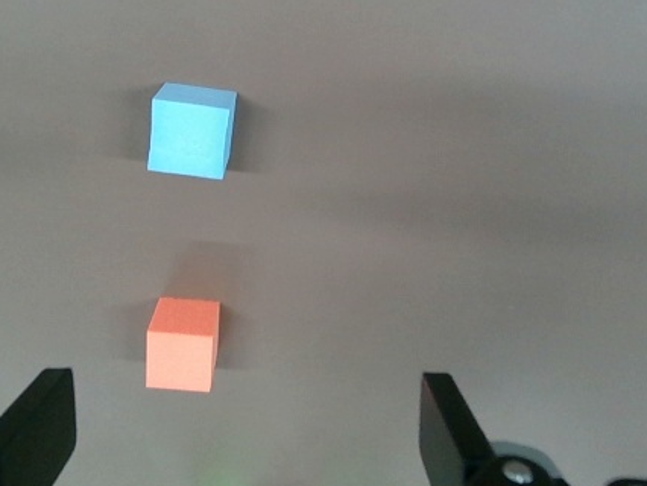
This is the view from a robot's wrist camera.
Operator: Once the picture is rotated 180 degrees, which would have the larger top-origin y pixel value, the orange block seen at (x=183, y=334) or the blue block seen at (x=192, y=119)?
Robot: the blue block
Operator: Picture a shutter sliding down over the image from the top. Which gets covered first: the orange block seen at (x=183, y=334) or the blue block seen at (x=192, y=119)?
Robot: the blue block
